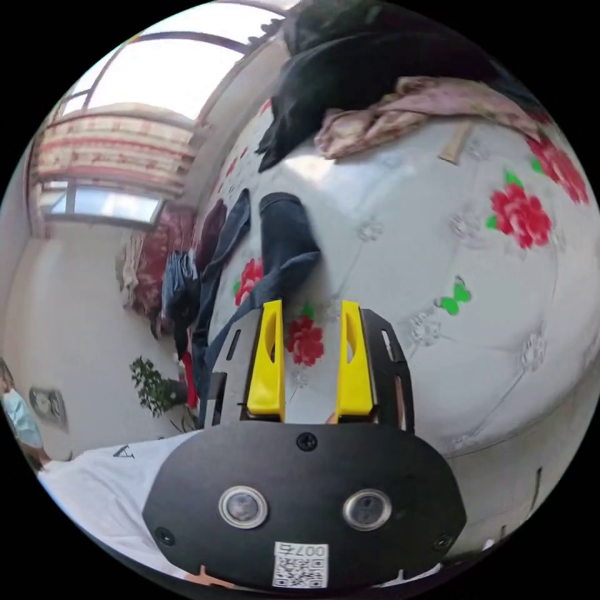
Input: Which is closer to the camera if you compare pixel column 349, row 250 and pixel column 190, row 265?
Output: pixel column 349, row 250
Input: Which is closer to the camera if you compare pixel column 187, row 174 and pixel column 402, row 372?
Output: pixel column 402, row 372
Input: Which is closer to the camera if you compare pixel column 144, row 289 and pixel column 219, row 257?
Output: pixel column 219, row 257
Input: How far off is pixel column 259, row 387 from whoever took this picture?
Output: approximately 67 mm
